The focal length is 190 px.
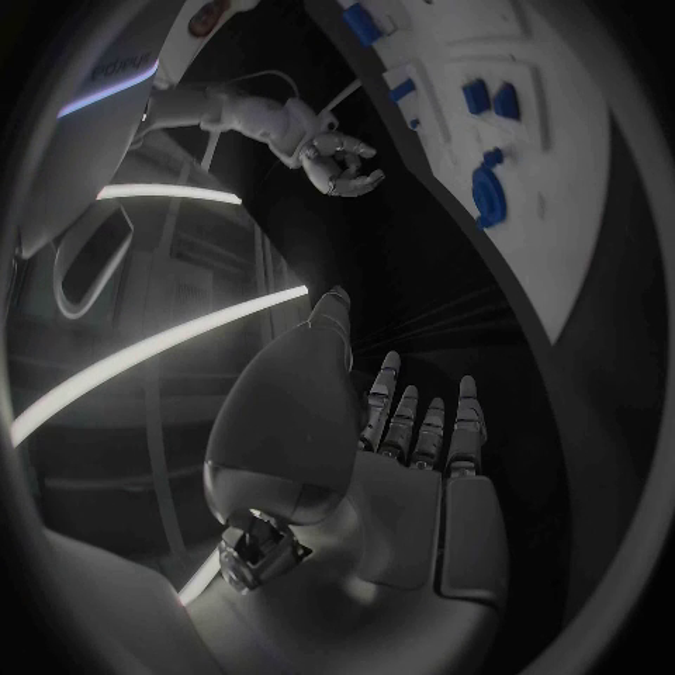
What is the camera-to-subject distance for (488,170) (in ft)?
0.48

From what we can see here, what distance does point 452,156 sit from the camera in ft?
0.71

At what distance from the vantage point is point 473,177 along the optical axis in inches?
6.72

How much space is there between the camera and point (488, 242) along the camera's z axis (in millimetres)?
249

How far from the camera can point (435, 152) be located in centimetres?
27.3

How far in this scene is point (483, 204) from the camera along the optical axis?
0.17 m
